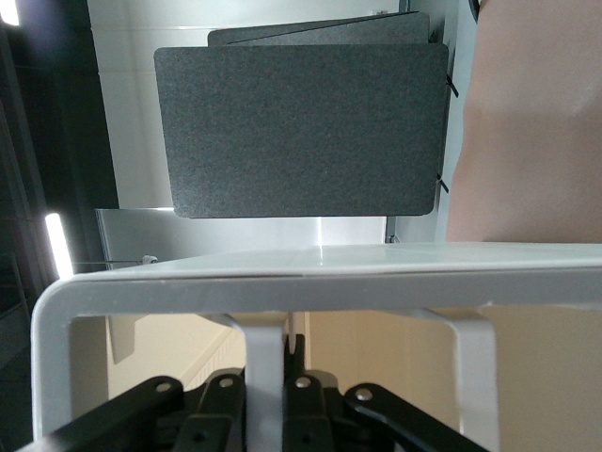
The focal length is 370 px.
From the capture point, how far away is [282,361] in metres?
0.115

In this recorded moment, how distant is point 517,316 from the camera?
0.177 metres

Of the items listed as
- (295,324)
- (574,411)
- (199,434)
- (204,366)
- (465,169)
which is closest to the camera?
(199,434)

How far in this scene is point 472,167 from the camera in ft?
1.557

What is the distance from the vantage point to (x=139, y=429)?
96mm

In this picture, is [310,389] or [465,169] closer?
[310,389]

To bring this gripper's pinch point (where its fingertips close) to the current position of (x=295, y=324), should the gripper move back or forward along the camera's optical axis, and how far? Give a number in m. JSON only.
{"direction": "back", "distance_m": 0.031}

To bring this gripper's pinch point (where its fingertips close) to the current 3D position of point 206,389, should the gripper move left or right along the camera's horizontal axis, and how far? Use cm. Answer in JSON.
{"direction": "left", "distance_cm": 1.9}

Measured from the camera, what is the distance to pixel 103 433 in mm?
92

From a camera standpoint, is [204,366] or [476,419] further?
[204,366]

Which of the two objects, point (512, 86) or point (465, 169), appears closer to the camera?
point (512, 86)

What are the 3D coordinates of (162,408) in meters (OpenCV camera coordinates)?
(-0.040, 0.051, 0.103)

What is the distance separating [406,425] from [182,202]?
2737 mm

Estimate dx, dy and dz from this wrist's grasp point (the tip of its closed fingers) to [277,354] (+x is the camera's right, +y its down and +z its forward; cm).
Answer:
(0.2, -2.3, -5.1)

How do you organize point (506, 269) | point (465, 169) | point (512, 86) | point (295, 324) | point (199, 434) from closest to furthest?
point (199, 434) < point (506, 269) < point (295, 324) < point (512, 86) < point (465, 169)

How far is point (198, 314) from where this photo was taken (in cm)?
11.0

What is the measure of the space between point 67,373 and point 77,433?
24 millimetres

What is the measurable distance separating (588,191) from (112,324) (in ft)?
1.068

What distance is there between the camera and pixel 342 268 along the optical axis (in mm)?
109

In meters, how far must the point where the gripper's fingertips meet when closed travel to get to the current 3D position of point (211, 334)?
0.094

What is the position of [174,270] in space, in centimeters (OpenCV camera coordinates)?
(-4.1, 1.3, 11.6)

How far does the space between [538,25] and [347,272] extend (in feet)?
1.201

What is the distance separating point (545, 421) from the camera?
0.177m

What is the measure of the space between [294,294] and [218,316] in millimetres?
27

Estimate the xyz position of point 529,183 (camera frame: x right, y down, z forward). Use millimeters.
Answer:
(218, -45, 350)

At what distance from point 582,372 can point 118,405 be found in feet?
0.606

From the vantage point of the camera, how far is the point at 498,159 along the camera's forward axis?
40.9 cm
